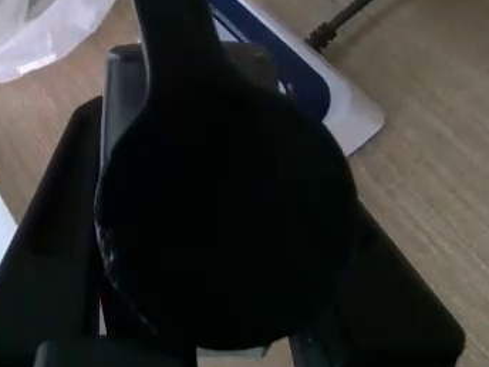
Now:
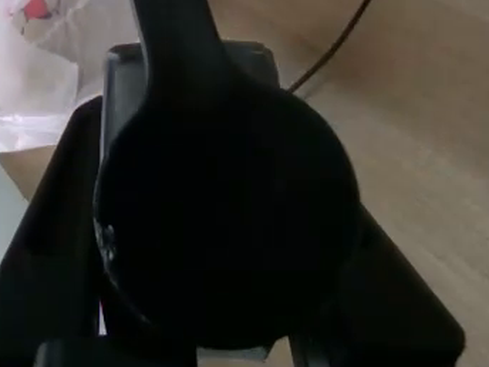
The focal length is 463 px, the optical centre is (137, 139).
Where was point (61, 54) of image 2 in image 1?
out of view
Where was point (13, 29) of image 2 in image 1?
out of view
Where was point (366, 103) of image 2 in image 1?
[483, 49]
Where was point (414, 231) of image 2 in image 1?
out of view
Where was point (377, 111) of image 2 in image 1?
out of view
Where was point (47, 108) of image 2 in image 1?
out of view
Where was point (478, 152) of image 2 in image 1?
out of view
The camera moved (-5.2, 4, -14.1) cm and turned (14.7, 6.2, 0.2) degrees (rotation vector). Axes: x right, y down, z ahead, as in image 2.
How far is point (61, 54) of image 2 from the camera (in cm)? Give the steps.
In image 1: out of view, so can't triangulate
Depth ≈ 50.8 cm
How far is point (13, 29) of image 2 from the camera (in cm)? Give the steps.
In image 1: out of view, so can't triangulate
Depth ≈ 50.7 cm
